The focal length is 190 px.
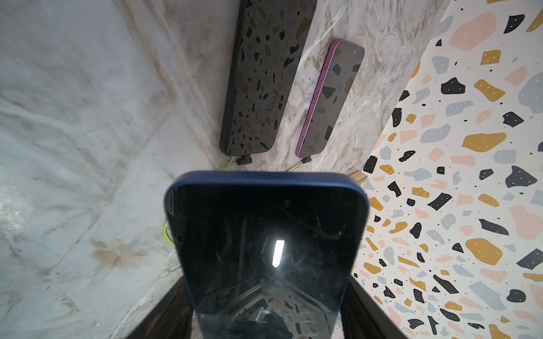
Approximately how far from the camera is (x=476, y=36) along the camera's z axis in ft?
1.243

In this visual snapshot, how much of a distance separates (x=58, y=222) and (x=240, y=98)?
0.532ft

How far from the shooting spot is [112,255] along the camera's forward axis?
17.8cm

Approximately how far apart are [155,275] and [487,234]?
27.25 inches

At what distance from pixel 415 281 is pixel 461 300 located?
106 mm

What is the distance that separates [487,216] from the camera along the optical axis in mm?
440

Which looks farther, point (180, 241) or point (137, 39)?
point (137, 39)

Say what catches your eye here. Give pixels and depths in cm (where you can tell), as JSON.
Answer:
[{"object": "black phone", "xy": [258, 82], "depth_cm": 17.5}, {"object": "blue-edged phone", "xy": [264, 235]}]

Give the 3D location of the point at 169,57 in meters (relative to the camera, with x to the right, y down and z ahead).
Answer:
(-0.066, -0.075, 0.127)

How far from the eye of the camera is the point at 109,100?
0.119m

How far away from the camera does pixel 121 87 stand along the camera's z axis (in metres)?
0.120

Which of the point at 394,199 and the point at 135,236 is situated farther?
the point at 394,199

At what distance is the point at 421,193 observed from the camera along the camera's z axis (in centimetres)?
52.6

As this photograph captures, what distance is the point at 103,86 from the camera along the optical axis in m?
0.114

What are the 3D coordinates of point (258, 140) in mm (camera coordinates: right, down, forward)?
(-11, -38, 214)

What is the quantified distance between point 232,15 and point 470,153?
22.43 inches

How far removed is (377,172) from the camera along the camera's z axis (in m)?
0.599

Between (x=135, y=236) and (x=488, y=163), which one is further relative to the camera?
(x=488, y=163)
